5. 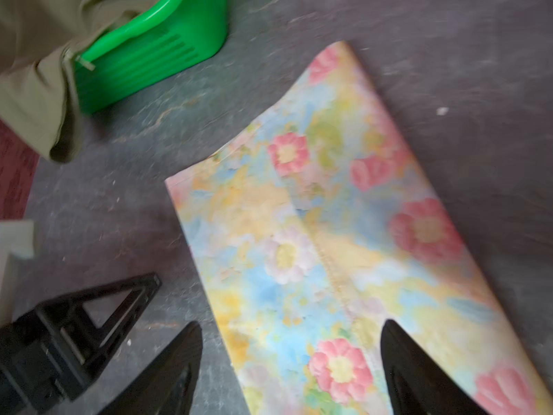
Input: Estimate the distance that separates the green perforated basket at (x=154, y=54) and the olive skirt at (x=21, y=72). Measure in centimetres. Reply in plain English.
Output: 14.8 cm
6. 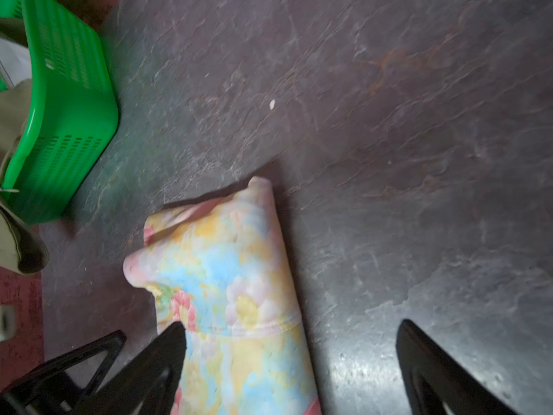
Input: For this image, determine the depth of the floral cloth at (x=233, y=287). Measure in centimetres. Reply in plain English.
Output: Roughly 19.5 cm.
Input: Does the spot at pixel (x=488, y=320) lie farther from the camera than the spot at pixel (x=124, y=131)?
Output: no
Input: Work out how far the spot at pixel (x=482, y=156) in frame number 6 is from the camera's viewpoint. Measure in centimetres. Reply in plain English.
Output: Roughly 12.6 cm from the viewpoint.
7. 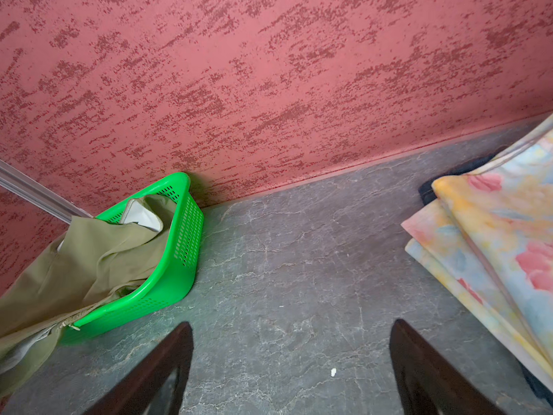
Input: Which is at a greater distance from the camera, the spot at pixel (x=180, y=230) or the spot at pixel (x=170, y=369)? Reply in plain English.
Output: The spot at pixel (x=180, y=230).
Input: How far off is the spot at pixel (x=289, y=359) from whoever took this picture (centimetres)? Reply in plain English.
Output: Looks like 28.1 cm.
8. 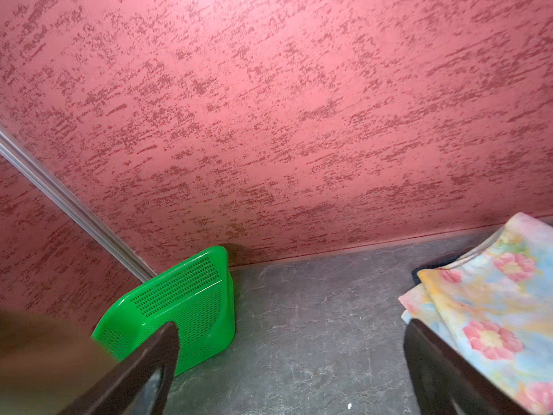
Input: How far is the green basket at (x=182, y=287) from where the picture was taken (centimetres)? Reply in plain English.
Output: Roughly 68.0 cm from the viewpoint.
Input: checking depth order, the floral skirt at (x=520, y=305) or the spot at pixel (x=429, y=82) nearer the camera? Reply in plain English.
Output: The floral skirt at (x=520, y=305) is closest.
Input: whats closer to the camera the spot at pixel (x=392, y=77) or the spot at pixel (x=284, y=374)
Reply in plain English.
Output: The spot at pixel (x=392, y=77), it seems.
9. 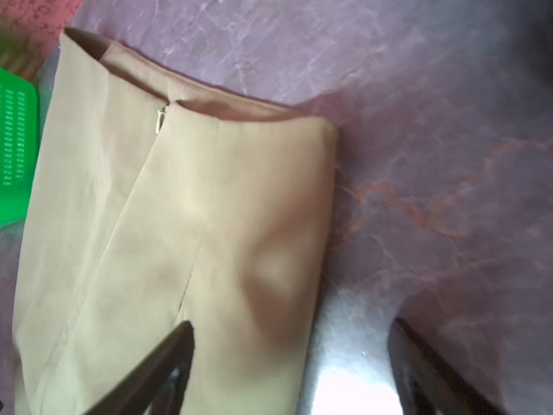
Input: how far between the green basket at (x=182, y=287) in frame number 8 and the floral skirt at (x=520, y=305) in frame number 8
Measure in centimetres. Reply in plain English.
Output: It's about 70.5 cm.
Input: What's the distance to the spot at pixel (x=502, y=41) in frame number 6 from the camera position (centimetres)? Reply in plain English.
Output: About 12.1 cm from the camera.
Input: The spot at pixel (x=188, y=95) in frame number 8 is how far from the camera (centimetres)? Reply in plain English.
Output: Maybe 43.4 cm.
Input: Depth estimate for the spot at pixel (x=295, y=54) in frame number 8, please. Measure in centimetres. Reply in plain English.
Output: It's 35.6 cm away.
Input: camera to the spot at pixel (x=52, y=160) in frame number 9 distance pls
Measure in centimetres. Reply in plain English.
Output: Close to 27.2 cm.
